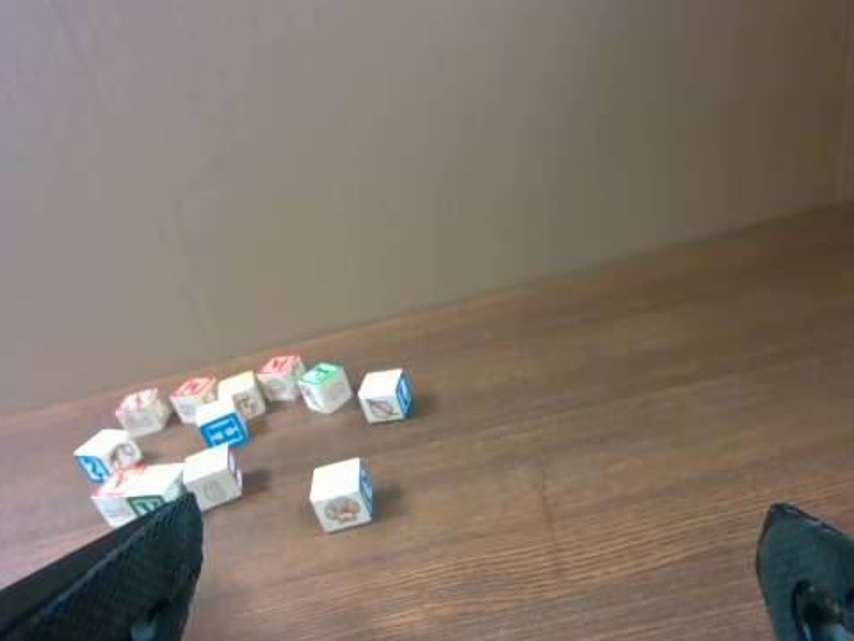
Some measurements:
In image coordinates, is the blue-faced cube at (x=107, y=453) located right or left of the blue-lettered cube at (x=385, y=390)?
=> left
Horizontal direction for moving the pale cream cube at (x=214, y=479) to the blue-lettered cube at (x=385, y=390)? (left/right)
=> right
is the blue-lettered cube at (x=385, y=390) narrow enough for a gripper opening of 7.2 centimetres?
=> yep
